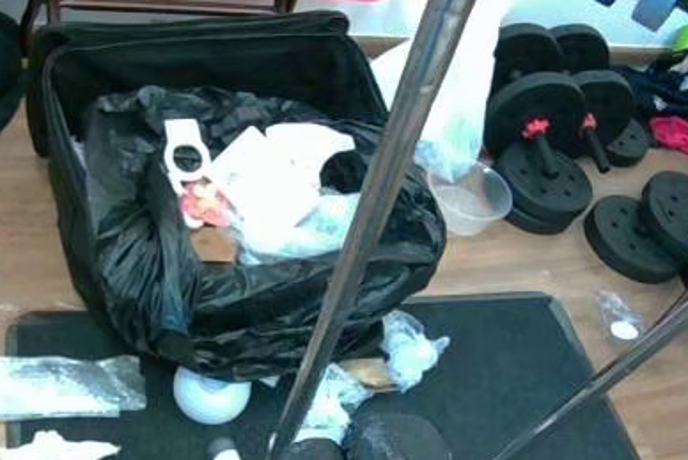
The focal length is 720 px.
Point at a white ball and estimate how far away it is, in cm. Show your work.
Pixel: (213, 402)
Edges: (175, 392), (244, 407)
Apparent span = √((244 - 175)² + (407 - 392)²) = 71 px
True span ≈ 9.0 cm
Depth = focal length · true span / apparent span = 720 · 9.0 / 71 = 91.3 cm
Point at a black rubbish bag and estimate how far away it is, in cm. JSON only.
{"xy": [236, 322], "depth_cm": 87.4}
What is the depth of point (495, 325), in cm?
118.0
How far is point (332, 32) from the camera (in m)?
1.017
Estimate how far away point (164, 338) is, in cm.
80.8
